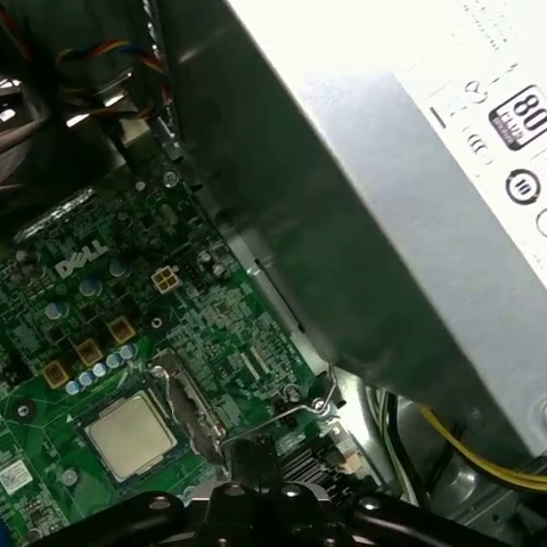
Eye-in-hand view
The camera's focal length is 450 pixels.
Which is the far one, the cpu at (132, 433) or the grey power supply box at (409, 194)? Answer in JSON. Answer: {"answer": "cpu"}
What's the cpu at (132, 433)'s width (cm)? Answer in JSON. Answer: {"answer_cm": 3.3}
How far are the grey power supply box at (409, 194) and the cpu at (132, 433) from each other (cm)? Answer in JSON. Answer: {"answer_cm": 17.1}
